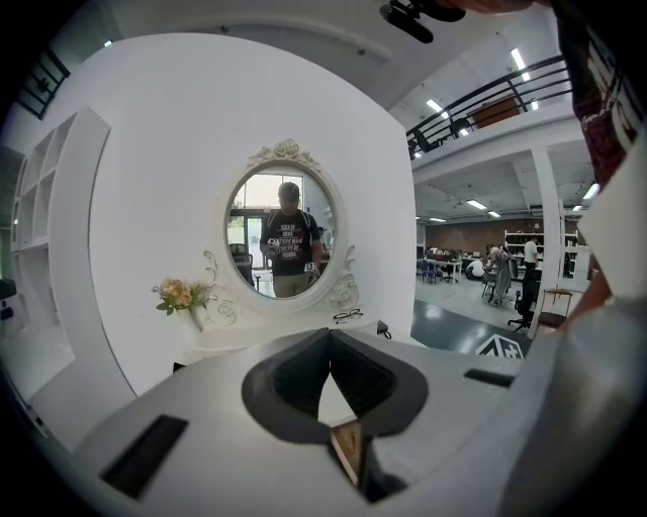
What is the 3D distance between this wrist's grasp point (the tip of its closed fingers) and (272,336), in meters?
0.498

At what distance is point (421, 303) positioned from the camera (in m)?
2.675

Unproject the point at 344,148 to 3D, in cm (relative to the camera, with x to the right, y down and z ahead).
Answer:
(9.0, -51.5, 63.6)

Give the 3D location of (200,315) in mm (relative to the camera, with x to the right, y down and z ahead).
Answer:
(-483, 229, 472)

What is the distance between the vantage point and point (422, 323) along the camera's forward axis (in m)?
1.999

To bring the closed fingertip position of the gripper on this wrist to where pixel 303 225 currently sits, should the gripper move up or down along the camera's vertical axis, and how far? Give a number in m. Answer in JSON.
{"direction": "up", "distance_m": 0.182}

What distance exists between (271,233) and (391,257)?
619 mm

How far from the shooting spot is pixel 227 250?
501 millimetres

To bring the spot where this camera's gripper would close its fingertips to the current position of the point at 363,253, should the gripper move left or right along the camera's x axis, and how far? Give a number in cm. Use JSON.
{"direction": "right", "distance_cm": 17.2}

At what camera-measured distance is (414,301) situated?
2787 millimetres

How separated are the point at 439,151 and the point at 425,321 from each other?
2.880 m

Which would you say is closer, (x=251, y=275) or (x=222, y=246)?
(x=222, y=246)

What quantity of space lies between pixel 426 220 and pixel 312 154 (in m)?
5.556

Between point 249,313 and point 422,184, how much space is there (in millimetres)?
3598

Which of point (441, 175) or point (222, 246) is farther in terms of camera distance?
point (441, 175)

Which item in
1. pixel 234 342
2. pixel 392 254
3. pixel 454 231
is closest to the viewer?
pixel 234 342

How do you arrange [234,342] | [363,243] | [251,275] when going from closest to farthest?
1. [234,342]
2. [251,275]
3. [363,243]

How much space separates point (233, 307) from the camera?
0.518 m

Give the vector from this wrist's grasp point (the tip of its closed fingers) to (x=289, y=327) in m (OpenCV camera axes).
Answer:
(-0.149, 0.228, 0.452)

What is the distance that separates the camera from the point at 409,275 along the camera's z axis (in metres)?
0.868

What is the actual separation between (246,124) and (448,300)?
444.5 centimetres

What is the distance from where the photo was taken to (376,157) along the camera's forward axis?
716 millimetres

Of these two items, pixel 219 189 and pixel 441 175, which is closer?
pixel 219 189

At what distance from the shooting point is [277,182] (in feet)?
1.831

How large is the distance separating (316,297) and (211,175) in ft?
2.088

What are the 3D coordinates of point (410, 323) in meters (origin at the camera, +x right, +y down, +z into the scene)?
(0.581, 0.457, 0.909)

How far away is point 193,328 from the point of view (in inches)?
17.34
